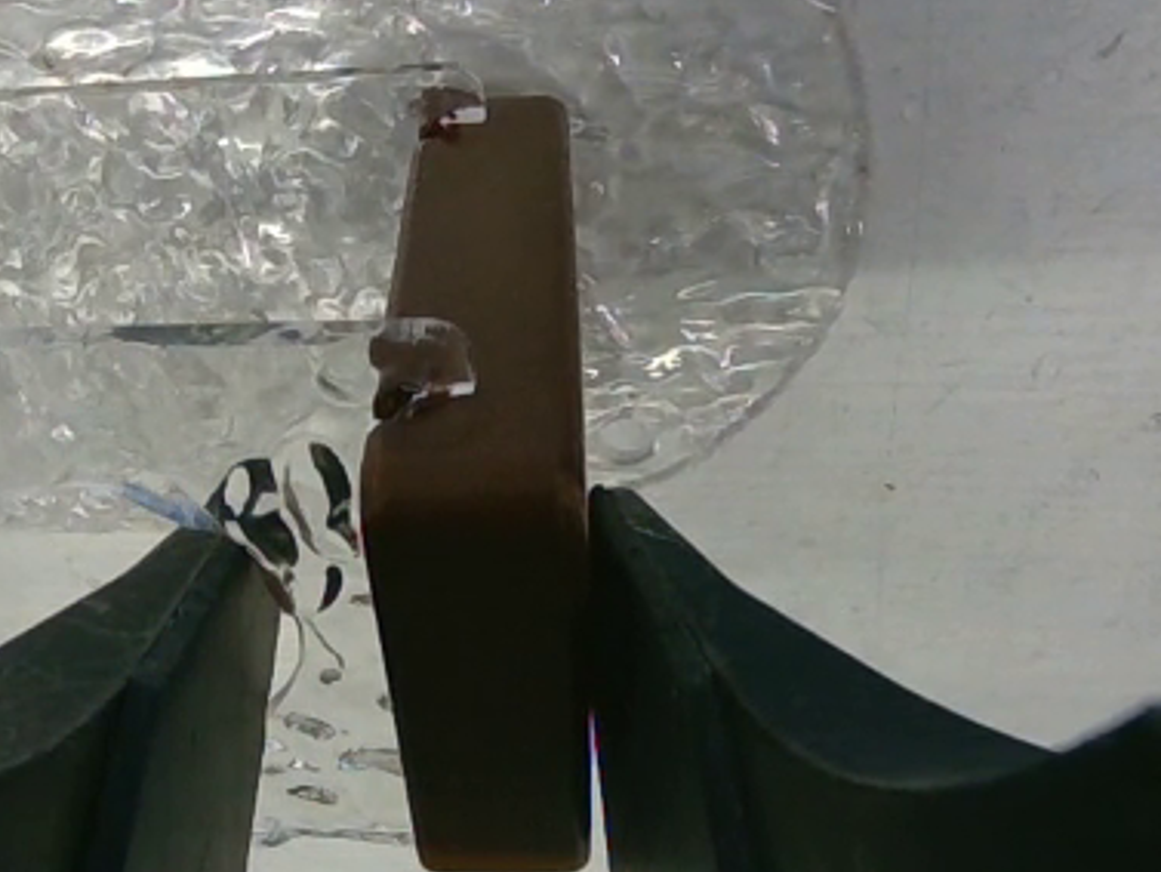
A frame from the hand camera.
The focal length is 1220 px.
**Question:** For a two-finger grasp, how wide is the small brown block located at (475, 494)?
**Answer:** 0.019 m

